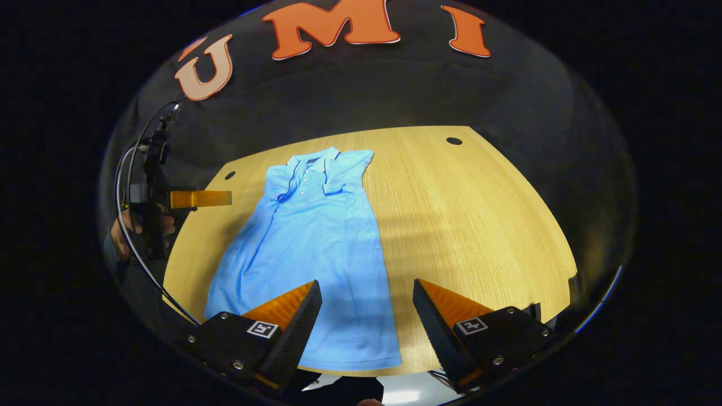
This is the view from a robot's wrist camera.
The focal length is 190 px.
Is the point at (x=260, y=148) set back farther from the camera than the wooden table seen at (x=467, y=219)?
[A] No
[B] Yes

B

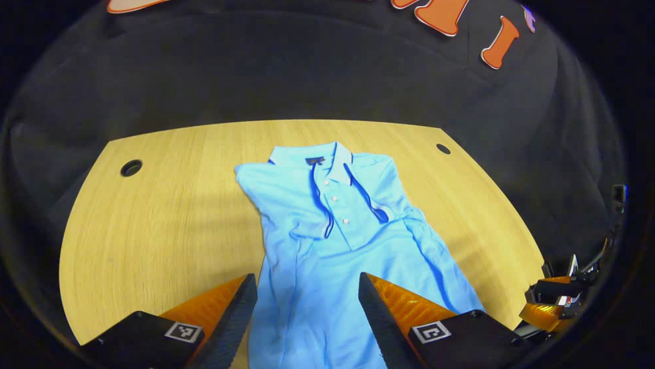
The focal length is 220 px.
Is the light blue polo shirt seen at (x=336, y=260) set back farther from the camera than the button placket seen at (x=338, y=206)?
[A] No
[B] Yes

A

